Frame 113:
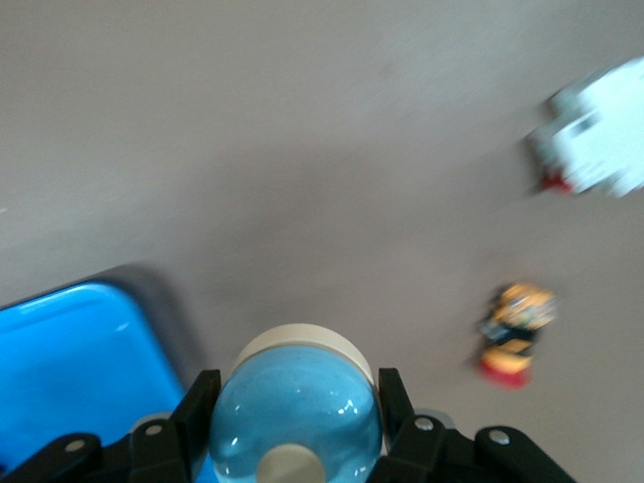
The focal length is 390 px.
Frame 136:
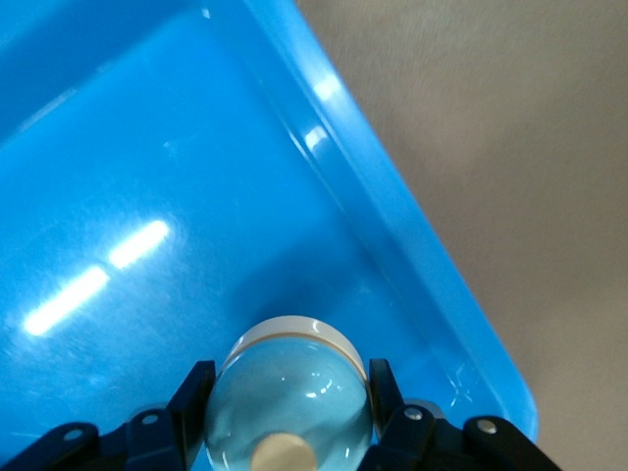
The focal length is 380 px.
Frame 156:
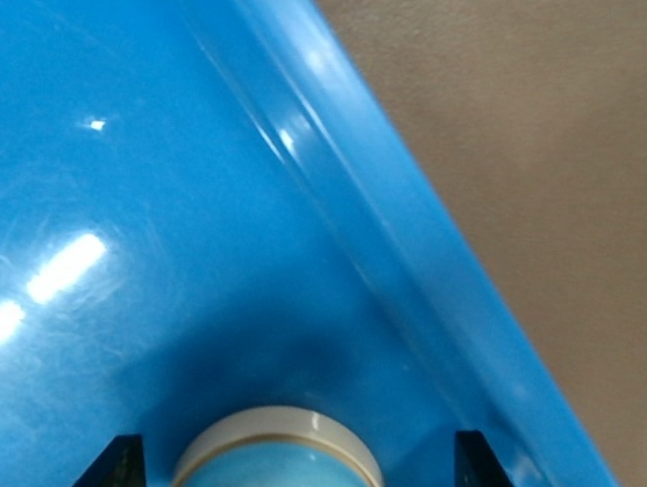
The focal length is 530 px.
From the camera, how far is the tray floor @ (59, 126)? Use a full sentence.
In this image, the depth of the tray floor @ (59, 126) is roughly 134 mm.
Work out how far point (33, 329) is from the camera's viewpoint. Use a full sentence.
The distance from the camera to point (33, 329) is 143 mm.
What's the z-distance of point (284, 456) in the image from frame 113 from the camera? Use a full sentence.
The distance from the camera to point (284, 456) in the image from frame 113 is 114 mm.
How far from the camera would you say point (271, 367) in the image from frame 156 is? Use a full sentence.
Along the camera's viewing axis, point (271, 367) in the image from frame 156 is 146 mm out.
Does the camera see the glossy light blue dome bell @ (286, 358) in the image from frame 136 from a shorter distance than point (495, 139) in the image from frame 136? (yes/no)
yes
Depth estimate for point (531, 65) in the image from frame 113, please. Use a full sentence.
Point (531, 65) in the image from frame 113 sits 269 mm from the camera.
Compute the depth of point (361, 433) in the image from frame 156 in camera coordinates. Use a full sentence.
Point (361, 433) in the image from frame 156 appears at a camera distance of 151 mm.
